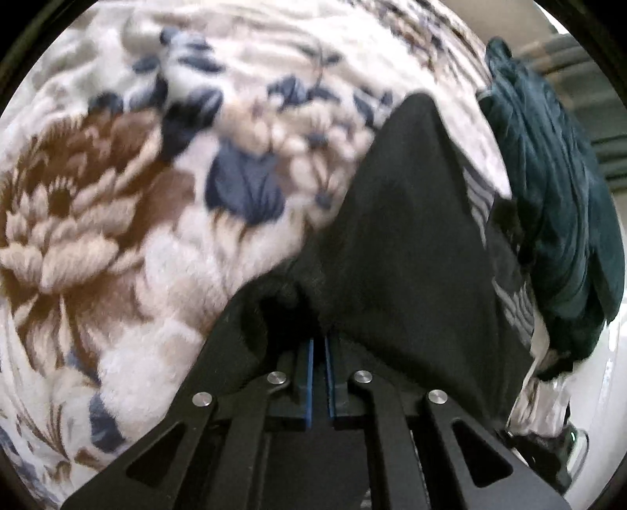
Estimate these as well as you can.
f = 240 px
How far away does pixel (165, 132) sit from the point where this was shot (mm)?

The depth is 90 millimeters.

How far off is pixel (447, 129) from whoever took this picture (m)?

Pixel (447, 129) sits about 0.210 meters away.

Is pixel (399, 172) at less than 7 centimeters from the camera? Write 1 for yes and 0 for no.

0

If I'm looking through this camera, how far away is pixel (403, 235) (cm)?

The camera is 15.1 centimeters from pixel (403, 235).

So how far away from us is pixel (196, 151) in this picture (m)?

Looks like 0.099 meters.

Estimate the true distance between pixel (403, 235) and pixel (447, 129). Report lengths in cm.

I get 17.6 centimeters.

